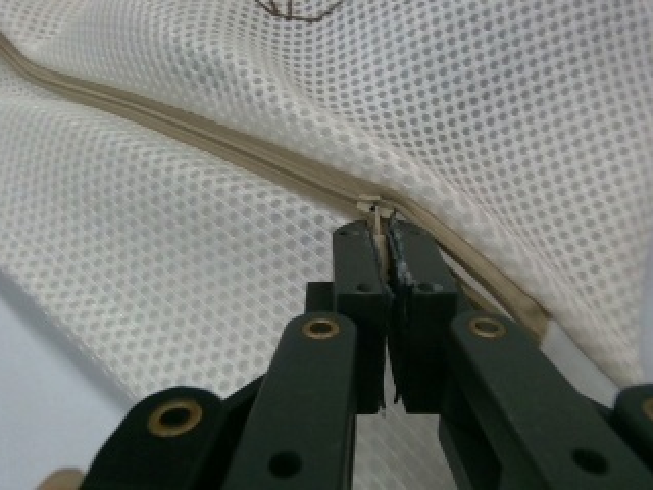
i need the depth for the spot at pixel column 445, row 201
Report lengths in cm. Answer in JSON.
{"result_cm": 10.2}
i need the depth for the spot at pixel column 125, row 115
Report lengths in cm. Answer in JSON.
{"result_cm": 17.1}
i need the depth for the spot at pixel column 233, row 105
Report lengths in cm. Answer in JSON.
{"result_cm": 13.7}
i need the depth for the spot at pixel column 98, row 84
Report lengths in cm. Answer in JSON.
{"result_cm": 17.9}
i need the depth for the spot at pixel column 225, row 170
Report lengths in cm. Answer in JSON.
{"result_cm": 13.3}
